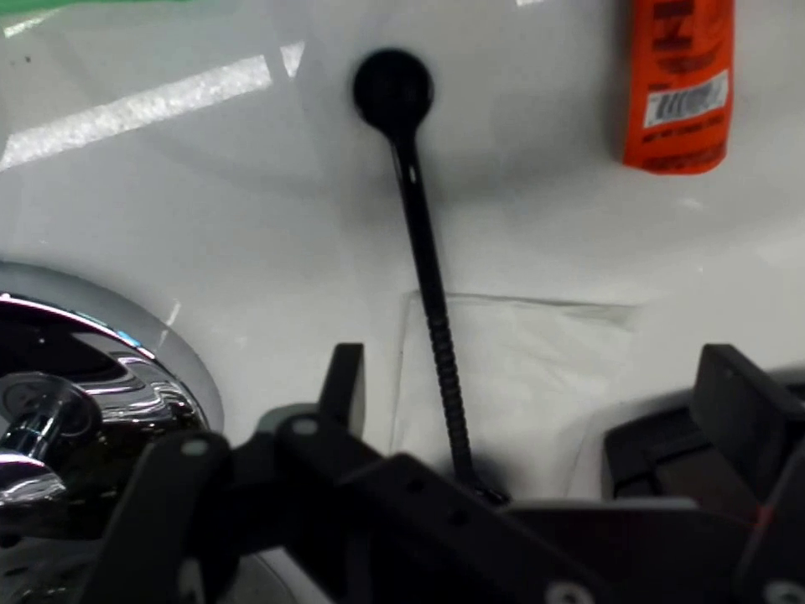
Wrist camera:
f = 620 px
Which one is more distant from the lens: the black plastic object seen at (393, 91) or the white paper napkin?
the white paper napkin
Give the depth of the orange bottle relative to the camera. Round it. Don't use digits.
sixteen centimetres
